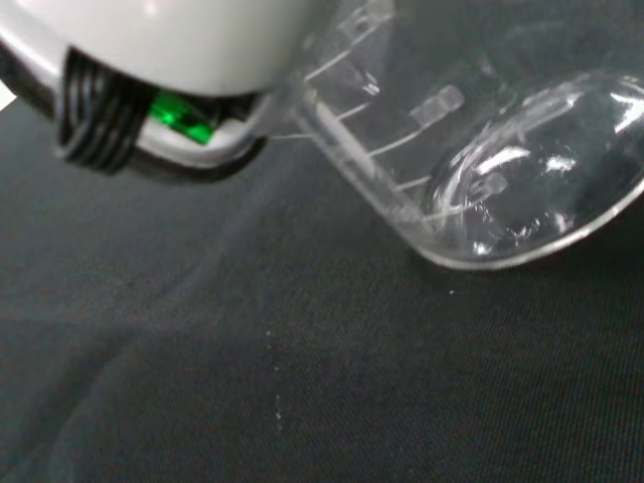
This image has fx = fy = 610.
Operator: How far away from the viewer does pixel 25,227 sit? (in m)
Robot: 0.301m
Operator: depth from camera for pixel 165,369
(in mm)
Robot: 162mm
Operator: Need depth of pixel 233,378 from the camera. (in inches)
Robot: 5.7in
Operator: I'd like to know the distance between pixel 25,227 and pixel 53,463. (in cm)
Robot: 17.7cm
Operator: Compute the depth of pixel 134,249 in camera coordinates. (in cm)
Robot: 22.6cm
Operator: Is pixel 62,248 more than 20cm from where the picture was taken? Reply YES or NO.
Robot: YES
